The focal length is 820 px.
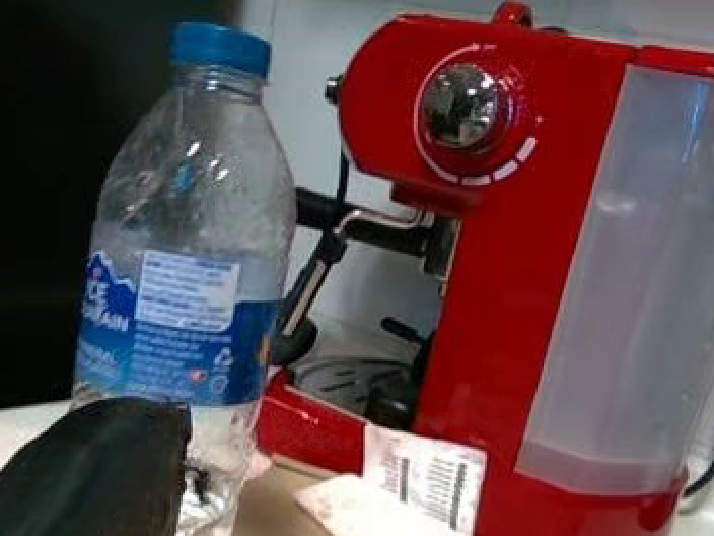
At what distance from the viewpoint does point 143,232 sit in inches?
9.66

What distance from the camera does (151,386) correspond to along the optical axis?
24.4 cm

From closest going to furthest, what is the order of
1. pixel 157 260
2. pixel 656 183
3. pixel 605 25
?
1. pixel 157 260
2. pixel 656 183
3. pixel 605 25

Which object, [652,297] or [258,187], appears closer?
[258,187]

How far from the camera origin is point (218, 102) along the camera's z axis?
25.6 cm

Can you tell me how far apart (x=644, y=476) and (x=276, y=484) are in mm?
200

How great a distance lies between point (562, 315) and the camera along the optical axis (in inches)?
16.27

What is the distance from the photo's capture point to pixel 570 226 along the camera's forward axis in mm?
413

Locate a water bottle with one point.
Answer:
(173, 362)

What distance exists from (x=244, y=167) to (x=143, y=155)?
3.1 cm

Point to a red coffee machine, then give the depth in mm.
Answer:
(568, 299), 412 mm

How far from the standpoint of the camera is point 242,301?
9.87 inches

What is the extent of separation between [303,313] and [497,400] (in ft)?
0.504

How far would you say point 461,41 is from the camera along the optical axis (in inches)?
18.10

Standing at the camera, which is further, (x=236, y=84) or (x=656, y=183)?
(x=656, y=183)

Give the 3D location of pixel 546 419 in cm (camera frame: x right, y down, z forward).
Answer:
(9.9, 7.9, 41.5)

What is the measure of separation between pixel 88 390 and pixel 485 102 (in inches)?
10.66

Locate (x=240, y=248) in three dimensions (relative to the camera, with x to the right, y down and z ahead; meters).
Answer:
(-0.035, -0.005, 0.249)

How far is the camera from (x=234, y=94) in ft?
0.849
